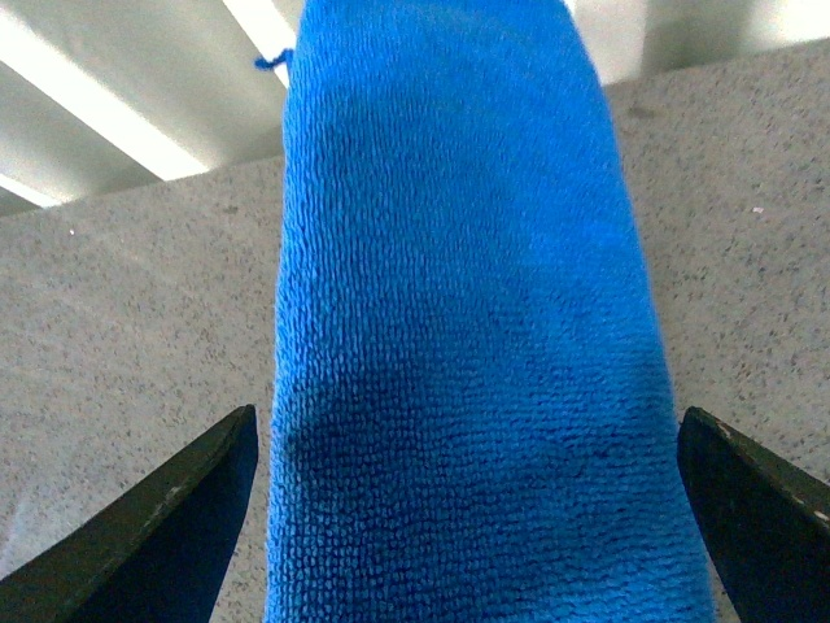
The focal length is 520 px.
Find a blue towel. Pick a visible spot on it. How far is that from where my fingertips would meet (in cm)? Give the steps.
Where the fingertips would meet: pixel (459, 429), depth ≈ 10.2 cm
Blue towel: pixel (454, 299), depth ≈ 12.0 cm
Forward = object depth - fingertip depth = 12.0 - 10.2 = 1.8 cm
Right of the fingertips ≈ 0.0 cm
Down from the fingertips ≈ -2.6 cm
Total distance = √(forward² + right² + down²) = √(1.8² + 0.0² + (-2.6)²) = 3.2 cm
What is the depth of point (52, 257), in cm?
43.5
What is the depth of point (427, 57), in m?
0.152
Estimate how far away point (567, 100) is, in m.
0.163
